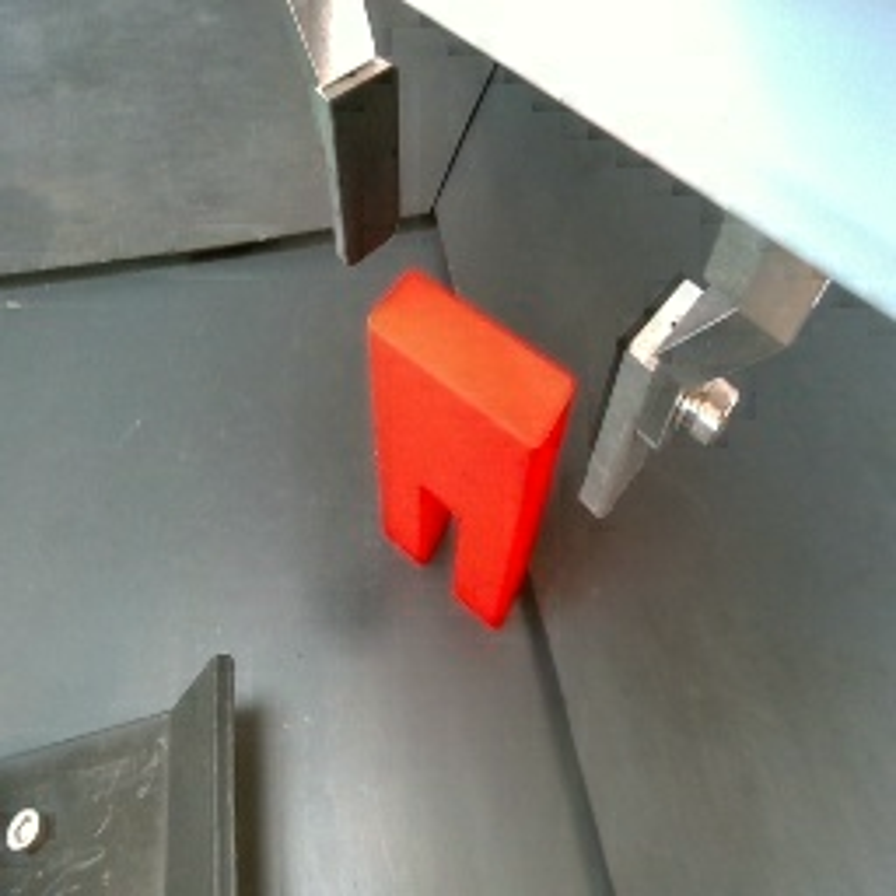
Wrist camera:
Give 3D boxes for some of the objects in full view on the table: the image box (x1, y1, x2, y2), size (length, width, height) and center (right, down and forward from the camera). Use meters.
1. red plastic block: [368, 273, 574, 626]; [0.064, 0.026, 0.100]; [0.004, 0.010, 0.206] m

